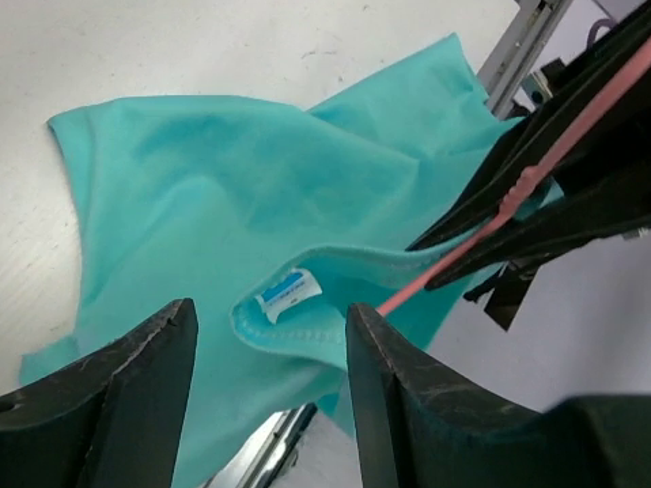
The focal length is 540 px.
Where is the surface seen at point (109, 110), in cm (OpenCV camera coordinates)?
(-16.2, -10.0, 39.1)

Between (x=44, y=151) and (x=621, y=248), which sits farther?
(x=621, y=248)

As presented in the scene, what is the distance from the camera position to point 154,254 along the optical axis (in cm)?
38.9

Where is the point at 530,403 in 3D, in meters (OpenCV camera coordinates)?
(0.198, 0.154, 0.525)

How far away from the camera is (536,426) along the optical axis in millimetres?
42

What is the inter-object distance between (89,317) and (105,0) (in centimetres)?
24.9

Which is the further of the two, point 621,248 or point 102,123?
point 621,248

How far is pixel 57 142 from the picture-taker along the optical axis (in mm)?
379

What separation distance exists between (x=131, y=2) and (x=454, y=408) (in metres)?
0.444

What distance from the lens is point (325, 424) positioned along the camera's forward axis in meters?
0.430

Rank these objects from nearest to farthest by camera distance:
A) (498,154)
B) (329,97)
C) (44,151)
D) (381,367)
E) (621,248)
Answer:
(381,367), (498,154), (44,151), (329,97), (621,248)

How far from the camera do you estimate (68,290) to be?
368 millimetres

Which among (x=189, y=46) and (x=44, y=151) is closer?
(x=44, y=151)

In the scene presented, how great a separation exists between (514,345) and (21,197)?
0.451 meters

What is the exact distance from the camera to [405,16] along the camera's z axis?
53.2 cm

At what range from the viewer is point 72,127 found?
0.380 m

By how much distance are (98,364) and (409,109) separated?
1.496ft

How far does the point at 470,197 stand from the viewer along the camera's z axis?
209mm

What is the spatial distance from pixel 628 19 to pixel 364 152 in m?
0.284

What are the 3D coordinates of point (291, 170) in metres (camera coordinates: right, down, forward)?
(-0.028, -0.060, 0.440)

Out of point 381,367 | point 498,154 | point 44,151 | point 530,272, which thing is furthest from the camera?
point 530,272

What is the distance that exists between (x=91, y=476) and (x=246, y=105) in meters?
0.384

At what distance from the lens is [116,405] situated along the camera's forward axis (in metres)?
0.083
